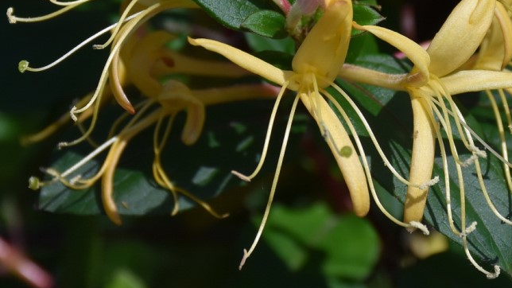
### From the camera's point of view, is the flower cluster at (329, 55) more than 30 centimeters away? Reply YES or NO.
NO

### Please report the distance between the lens and the green leaf at (176, 162).
25.5 centimeters

### The point at (447, 85) is how far from the camera?
22.6 centimeters

### Depth to the yellow honeysuckle flower at (442, 104), please.
22.4 centimeters

### Need depth of the point at (137, 5) from the camera.
24.2 centimeters

### Okay, the point at (428, 120) versus the point at (88, 50): which one's closer to the camera?
the point at (428, 120)

